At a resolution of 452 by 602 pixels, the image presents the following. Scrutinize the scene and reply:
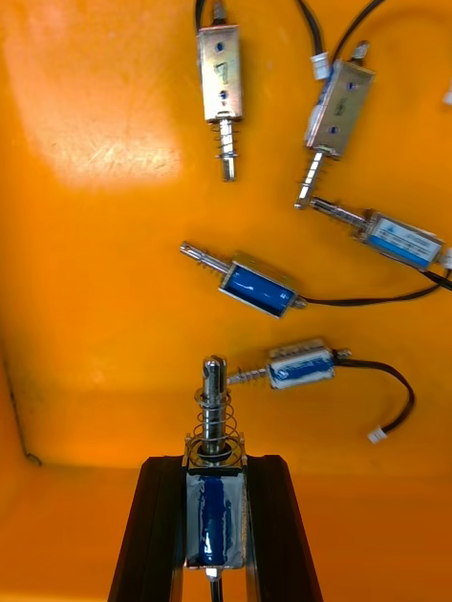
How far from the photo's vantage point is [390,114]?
0.145 meters

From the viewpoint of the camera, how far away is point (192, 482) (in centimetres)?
9.4

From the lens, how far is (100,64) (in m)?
0.141

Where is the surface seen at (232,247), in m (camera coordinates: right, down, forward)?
(0.003, -0.023, 0.166)

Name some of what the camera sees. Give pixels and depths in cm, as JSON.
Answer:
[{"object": "yellow bin", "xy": [91, 281], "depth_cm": 17.3}]

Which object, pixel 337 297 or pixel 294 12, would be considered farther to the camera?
pixel 337 297

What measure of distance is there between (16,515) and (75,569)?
46mm

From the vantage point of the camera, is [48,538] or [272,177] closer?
[272,177]

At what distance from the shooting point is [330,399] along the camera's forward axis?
0.192 metres

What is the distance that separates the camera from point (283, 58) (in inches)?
5.48

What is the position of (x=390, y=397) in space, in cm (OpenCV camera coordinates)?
(8.2, 4.8, 19.0)

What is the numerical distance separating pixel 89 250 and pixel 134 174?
0.040 m

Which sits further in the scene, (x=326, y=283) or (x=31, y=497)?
(x=31, y=497)

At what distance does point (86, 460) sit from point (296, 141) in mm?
198

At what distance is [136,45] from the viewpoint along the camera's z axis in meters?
0.139

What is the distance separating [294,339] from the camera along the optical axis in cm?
18.1

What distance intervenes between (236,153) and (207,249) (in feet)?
0.138

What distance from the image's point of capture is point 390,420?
7.69 inches
